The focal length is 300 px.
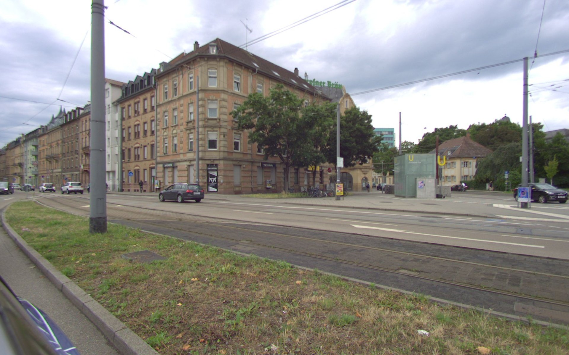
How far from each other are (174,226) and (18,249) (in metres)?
4.29

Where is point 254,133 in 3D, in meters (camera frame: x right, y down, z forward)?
(-2.71, -4.39, 30.78)

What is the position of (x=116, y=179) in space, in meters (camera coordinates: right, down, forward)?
(-27.00, 0.48, 48.81)

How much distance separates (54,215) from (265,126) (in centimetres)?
1755

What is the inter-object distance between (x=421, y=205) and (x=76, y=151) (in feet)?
227

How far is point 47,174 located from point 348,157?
68931 millimetres

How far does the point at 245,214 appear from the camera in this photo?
46.7 feet

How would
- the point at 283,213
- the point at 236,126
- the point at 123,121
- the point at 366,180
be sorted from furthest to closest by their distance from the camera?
the point at 366,180, the point at 123,121, the point at 236,126, the point at 283,213

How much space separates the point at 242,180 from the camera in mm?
35690

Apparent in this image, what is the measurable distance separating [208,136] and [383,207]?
73.0ft

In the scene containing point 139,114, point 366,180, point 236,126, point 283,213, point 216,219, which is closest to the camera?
point 216,219

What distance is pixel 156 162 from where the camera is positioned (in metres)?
40.2

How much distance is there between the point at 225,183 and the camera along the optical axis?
33.7m

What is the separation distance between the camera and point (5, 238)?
26.4ft

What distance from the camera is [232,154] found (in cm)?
3459

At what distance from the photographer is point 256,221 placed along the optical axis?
38.1 ft

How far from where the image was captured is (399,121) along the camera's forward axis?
48.8 meters

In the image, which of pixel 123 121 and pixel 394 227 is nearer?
pixel 394 227

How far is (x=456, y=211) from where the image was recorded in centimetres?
1561

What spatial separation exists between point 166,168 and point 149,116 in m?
8.38

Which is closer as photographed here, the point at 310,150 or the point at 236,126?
the point at 310,150

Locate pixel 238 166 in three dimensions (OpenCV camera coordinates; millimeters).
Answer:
(-4980, -1165, 35629)

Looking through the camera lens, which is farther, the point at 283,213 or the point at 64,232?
the point at 283,213
